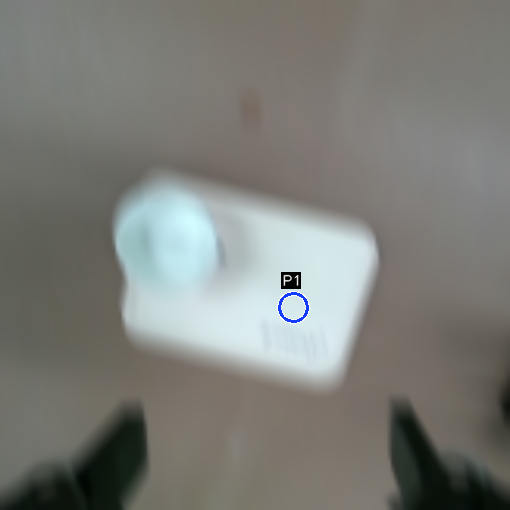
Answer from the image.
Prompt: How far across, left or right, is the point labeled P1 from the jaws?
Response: That's 7 mm right.

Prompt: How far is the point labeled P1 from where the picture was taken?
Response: Roughly 553 mm from the viewpoint.

